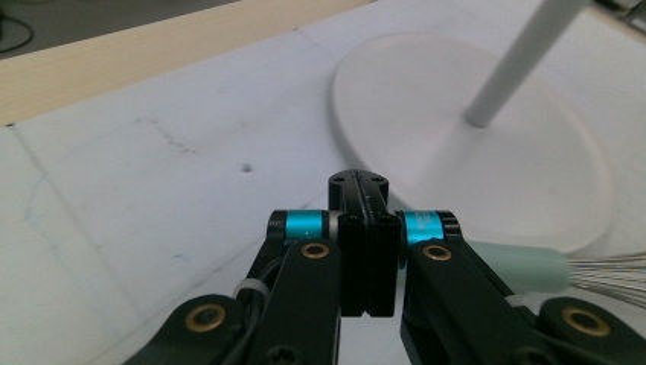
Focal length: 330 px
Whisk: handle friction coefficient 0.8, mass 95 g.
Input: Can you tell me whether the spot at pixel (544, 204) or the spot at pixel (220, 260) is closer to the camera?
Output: spot at pixel (220, 260)
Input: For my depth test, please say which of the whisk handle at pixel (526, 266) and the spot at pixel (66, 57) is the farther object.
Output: spot at pixel (66, 57)
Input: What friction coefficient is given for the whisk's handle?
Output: 0.8
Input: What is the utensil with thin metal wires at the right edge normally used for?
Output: It is normally used for beating or mixing food such as eggs, cream or batter.
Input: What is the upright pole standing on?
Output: The pole is standing on a round white base.
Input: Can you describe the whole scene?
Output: A black gripper with teal-blue metallic parts reaches over a whitish, slightly marked work surface with a pale wood-coloured strip along its far side. Beyond the gripper is a round white base with a pole rising from it, and a whisk with a pale green handle lies at the right.
